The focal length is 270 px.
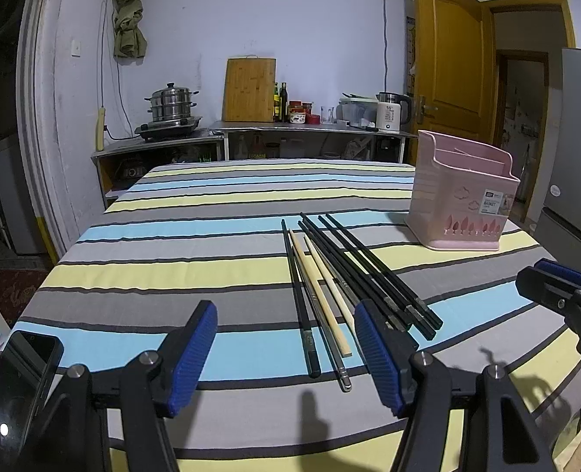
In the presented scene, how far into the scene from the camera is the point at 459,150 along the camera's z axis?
329 millimetres

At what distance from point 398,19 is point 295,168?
1762mm

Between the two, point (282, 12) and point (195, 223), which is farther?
point (282, 12)

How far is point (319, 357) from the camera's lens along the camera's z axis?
0.174 meters

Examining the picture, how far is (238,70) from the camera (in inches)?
55.61

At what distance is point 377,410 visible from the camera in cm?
13.5

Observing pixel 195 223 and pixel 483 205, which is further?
pixel 195 223

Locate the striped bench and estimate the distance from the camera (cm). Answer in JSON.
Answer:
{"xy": [184, 271], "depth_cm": 25.7}

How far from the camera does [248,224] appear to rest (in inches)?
13.99

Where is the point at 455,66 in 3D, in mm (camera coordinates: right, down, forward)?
(1094, -1109, 1250)

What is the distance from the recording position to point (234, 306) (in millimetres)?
218

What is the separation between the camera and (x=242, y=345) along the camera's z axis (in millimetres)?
183

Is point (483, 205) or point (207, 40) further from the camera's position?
point (207, 40)

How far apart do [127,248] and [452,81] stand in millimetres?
1921

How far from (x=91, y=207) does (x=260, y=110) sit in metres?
1.134

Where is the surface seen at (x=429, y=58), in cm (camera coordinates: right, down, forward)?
(87.0, -108.6, 122.0)

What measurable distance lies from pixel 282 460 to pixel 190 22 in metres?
1.950

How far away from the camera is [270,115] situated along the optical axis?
1528mm
